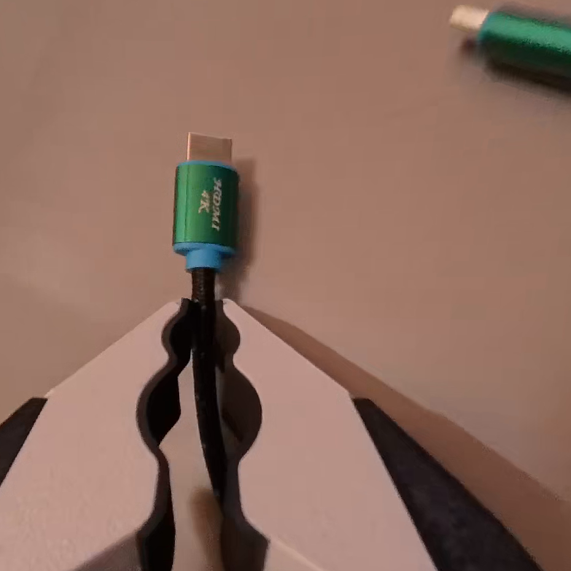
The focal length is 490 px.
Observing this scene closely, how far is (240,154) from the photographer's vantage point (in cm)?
17.4

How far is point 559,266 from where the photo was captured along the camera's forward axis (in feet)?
0.472

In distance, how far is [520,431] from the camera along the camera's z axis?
134 mm

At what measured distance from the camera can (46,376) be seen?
16.7 centimetres

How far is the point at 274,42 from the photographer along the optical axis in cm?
18.2

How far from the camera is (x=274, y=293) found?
0.158 meters

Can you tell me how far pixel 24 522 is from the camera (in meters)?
0.062

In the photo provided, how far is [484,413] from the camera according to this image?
137mm

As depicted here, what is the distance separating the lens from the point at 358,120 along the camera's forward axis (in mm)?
167
